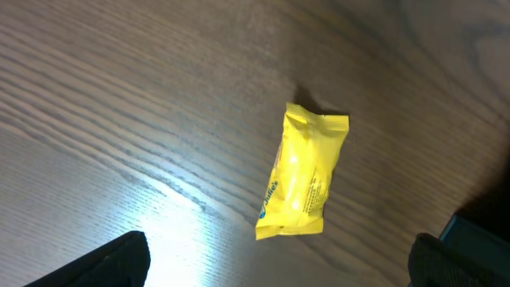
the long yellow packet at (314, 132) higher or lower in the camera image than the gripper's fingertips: Higher.
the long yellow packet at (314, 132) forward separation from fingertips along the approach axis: 14.1 cm.
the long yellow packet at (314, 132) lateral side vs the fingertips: Right.
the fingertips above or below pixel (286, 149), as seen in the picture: Below.
